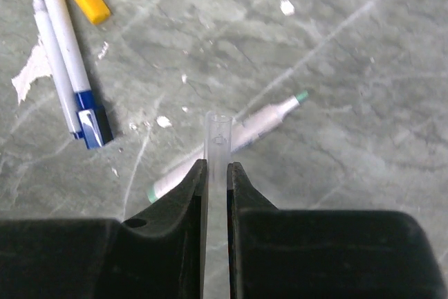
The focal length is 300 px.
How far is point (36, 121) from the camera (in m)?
0.183
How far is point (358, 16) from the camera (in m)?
0.160
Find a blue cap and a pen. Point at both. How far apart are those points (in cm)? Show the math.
Blue cap: pixel (97, 133), depth ~ 17.0 cm
Pen: pixel (40, 11), depth ~ 15.9 cm
Difference in the image plane ~ 7.1 cm
Depth difference = 17.0 - 15.9 = 1.1 cm
Distance = sqrt(difference in the image plane**2 + depth difference**2) = sqrt(7.1**2 + 1.1**2) = 7.2 cm
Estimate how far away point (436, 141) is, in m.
0.176
